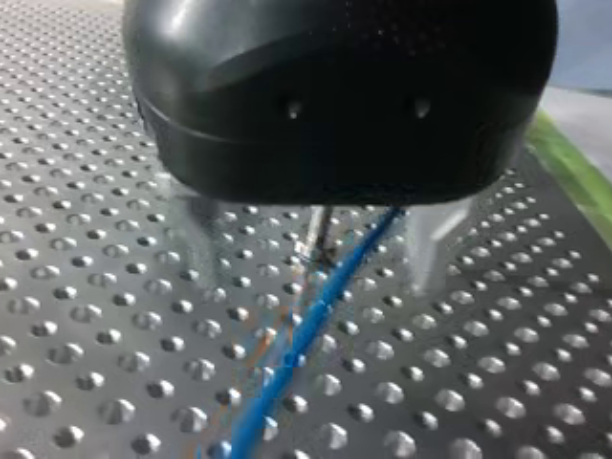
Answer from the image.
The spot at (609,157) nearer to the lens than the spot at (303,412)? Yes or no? No
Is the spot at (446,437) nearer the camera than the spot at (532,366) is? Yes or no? Yes
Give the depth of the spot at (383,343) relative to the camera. Approximately 205 millimetres
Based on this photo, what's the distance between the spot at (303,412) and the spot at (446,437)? Approximately 43 millimetres
